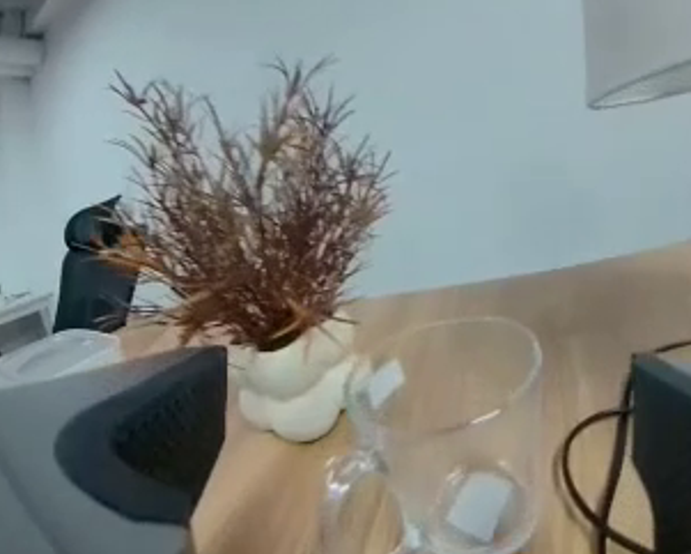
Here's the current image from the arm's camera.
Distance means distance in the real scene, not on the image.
Q: The spot at pixel 301,389 is how far from the spot at pixel 329,371? A rough figure will do.
A: approximately 25 mm
Q: Next, the distance between the spot at pixel 386,141 and the spot at pixel 519,141. A rough figure will do.
A: approximately 370 mm
Q: Tell me the depth offset from the spot at pixel 301,389 to the spot at pixel 361,283. A rough figure will do.
A: approximately 884 mm
Q: Tell me how much more distant the spot at pixel 386,141 is than the spot at pixel 519,141. A rough figure will do.
A: approximately 172 mm
Q: Which one is less deep in the scene, the spot at pixel 421,99 or the spot at pixel 547,49?
A: the spot at pixel 547,49
Q: Measure the straight-line distance from the spot at pixel 361,283 to the spot at pixel 421,99. A rough figure will do.
A: approximately 596 mm
